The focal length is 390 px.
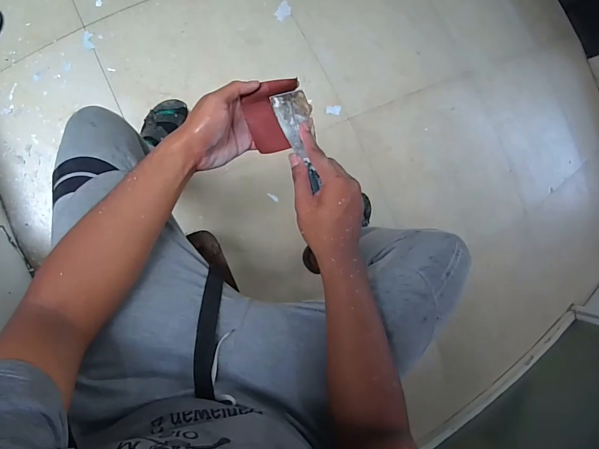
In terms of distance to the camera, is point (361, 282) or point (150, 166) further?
point (361, 282)

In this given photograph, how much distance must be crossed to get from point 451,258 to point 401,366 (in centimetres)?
17.1

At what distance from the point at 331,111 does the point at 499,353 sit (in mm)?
1100

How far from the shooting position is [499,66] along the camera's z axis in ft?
4.610

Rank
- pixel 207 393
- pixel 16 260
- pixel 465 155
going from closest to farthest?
1. pixel 207 393
2. pixel 16 260
3. pixel 465 155

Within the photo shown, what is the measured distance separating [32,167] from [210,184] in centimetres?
51.8

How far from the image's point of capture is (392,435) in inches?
15.54

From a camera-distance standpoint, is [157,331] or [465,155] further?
[465,155]

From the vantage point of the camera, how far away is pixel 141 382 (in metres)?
0.418

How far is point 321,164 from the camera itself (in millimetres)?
481

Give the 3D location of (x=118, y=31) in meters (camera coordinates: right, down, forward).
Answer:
(-0.508, -0.582, 0.956)

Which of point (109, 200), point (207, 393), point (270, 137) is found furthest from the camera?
point (270, 137)

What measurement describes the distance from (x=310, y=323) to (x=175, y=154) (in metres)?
0.278

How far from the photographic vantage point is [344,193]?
47.1 centimetres

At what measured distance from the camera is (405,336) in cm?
51.6

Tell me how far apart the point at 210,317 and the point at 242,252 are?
1.870 feet

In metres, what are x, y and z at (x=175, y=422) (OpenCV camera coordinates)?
(-0.121, 0.208, 0.353)

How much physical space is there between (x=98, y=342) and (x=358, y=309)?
1.045 feet

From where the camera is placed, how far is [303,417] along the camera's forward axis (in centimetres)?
47.6

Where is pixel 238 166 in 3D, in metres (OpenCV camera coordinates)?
(-0.169, -0.163, 1.083)

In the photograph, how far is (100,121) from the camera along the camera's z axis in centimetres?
44.7

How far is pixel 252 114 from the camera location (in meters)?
0.495

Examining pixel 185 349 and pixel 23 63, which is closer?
pixel 185 349
